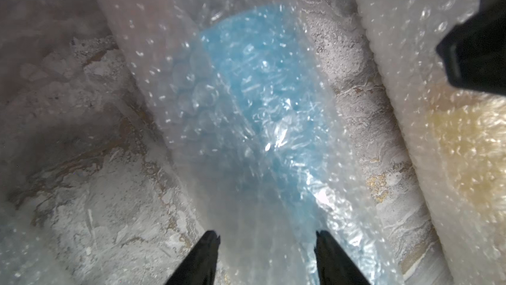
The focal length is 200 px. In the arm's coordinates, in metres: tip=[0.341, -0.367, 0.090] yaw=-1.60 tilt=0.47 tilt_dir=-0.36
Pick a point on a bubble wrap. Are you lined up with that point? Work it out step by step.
Bubble wrap: at (482, 141)
Where the gripper would land: (254, 193)
Error right in the picture: about 0.140 m
Error up in the picture: about 0.043 m
Picture right, in the arm's axes = (cos(yaw), sin(yaw)) = (cos(-1.60), sin(-1.60)) = (-0.029, -1.000)
Picture up, in the arm's axes = (-sin(yaw), cos(yaw)) = (1.000, -0.029)
Move = error right * picture right + error up * picture up = 0.140 * (-0.029, -1.000) + 0.043 * (1.000, -0.029) = (0.039, -0.141) m
Goal = tip + move = (0.341, -0.367) + (0.039, -0.141) = (0.380, -0.508) m
Length of the move = sqrt(0.039^2 + (-0.141)^2) = 0.146 m
Lined up (within 0.02 m)? 0.146 >= 0.02, so no
